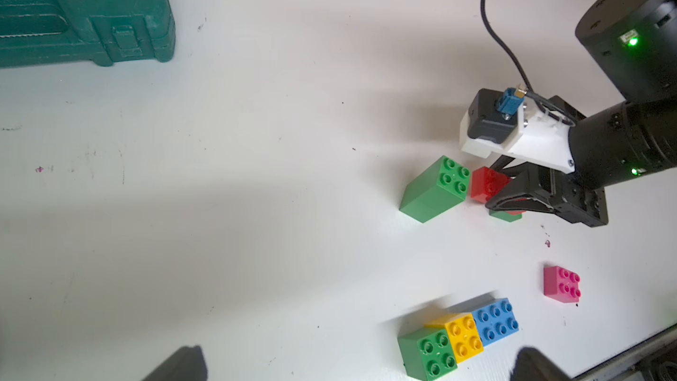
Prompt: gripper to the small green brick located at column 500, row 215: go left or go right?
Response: Right

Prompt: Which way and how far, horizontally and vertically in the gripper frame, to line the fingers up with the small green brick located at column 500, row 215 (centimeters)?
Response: 16.8 cm right, 11.2 cm down

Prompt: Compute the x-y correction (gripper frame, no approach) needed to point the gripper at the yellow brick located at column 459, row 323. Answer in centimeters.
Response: 9.0 cm right, 14.2 cm down

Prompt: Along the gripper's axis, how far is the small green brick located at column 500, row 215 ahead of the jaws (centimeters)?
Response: 25.8 cm

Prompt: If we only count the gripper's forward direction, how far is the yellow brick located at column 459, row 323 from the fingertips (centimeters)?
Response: 13.7 cm

